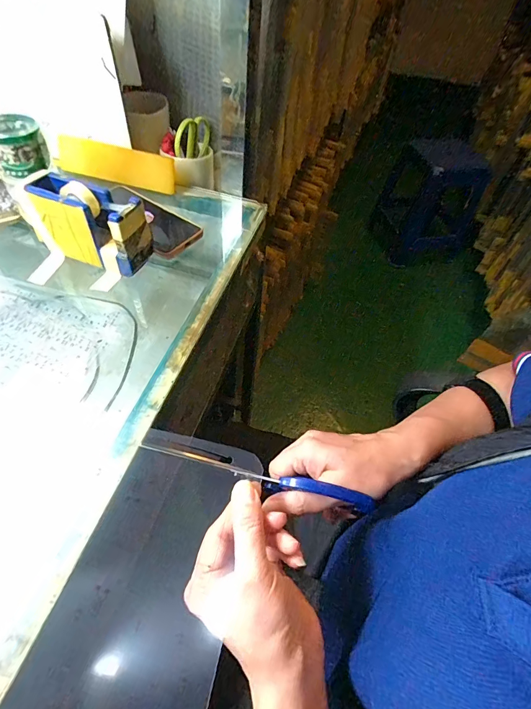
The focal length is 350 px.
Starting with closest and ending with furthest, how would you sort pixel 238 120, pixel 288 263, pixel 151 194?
pixel 238 120 → pixel 151 194 → pixel 288 263

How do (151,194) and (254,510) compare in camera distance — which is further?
(151,194)

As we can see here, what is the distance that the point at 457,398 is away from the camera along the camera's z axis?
1.152 ft

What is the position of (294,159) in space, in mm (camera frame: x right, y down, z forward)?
(58, -393, 711)

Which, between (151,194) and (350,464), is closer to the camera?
(350,464)

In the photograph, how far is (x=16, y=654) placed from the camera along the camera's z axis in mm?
222

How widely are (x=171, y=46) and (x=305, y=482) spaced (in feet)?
2.10

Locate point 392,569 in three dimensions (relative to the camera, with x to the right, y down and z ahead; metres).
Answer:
(0.094, 0.160, 0.262)

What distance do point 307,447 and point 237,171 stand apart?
0.47m

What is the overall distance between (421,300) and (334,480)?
1250 millimetres

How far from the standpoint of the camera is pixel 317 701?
0.21 meters

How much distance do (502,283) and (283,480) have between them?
4.167ft

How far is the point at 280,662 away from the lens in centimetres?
20.1

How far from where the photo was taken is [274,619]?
0.21 metres

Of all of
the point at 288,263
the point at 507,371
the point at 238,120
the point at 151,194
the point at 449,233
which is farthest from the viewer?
the point at 449,233

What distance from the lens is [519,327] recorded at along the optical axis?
0.94 meters

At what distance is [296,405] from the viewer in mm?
1266

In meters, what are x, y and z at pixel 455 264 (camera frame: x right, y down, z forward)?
(0.909, -0.431, 1.681)

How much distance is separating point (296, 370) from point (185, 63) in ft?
3.07

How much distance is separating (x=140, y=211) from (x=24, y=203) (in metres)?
0.14

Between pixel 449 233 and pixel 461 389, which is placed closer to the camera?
pixel 461 389

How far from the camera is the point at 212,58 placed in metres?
0.51

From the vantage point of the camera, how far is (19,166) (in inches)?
15.84
